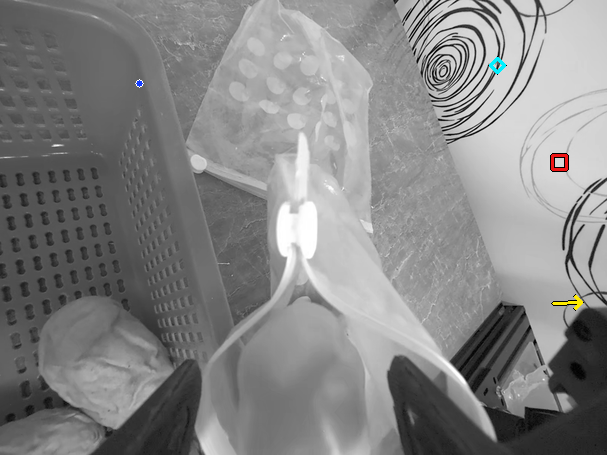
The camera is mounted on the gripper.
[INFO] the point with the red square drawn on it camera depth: 19.0 in
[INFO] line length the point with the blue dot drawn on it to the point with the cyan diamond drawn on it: 25.4 in
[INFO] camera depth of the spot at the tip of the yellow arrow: 19.6 in
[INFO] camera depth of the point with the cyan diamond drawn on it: 20.5 in
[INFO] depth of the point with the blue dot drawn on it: 5.9 in
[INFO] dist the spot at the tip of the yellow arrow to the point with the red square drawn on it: 9.8 in
